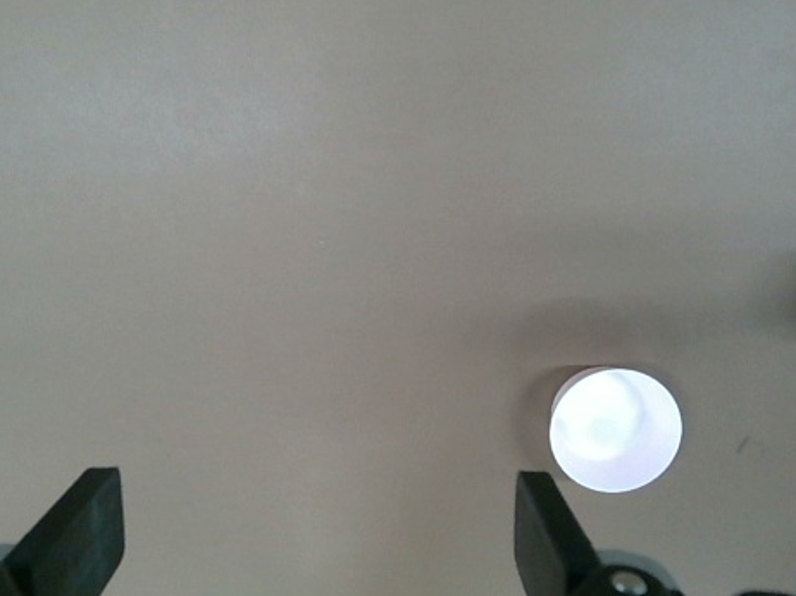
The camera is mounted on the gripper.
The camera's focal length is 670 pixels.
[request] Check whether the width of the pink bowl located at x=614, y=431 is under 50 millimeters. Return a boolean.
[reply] False
